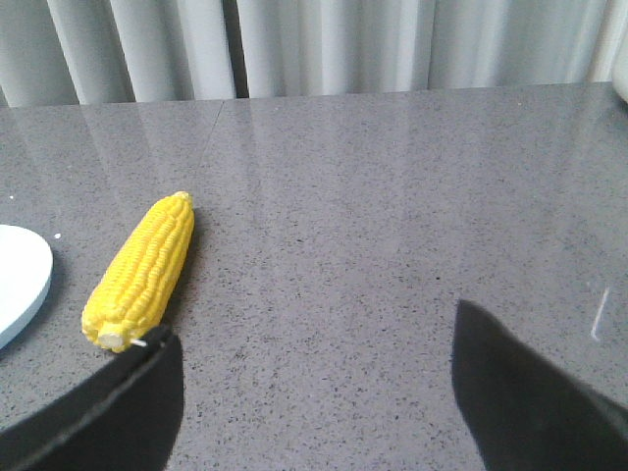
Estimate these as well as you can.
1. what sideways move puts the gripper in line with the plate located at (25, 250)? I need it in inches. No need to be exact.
10 in left
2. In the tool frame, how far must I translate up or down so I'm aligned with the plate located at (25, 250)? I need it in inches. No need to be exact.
4 in down
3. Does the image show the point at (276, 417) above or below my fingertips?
below
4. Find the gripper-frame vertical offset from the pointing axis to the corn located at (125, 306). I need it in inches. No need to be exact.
4 in down
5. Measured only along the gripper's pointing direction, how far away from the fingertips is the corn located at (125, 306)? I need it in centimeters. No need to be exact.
18 cm
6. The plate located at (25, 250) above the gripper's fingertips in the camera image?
yes
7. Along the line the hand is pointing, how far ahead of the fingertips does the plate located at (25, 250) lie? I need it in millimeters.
285 mm
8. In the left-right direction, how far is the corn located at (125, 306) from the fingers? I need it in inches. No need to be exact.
5 in left
